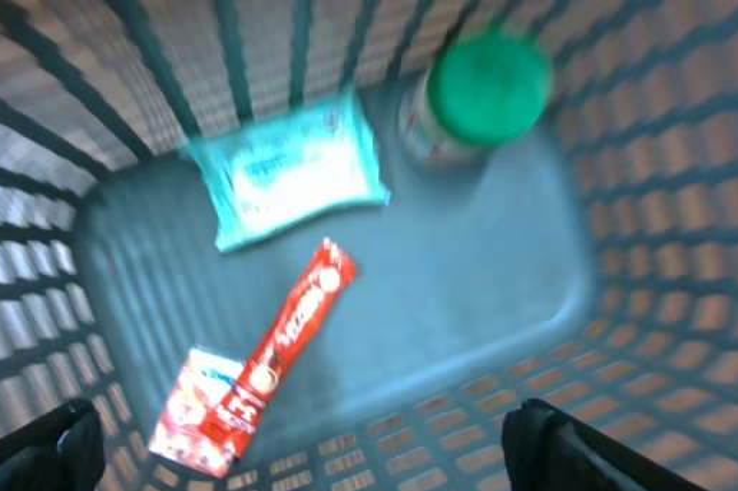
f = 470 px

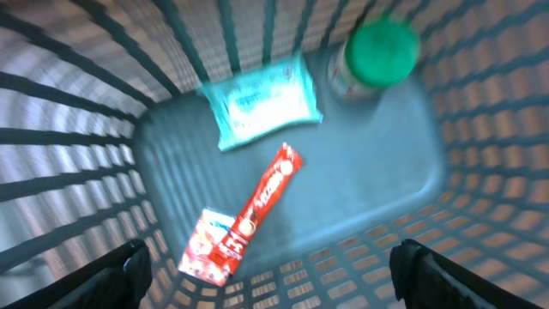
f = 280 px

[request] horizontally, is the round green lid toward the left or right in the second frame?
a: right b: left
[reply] a
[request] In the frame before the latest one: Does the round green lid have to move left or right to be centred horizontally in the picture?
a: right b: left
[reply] b
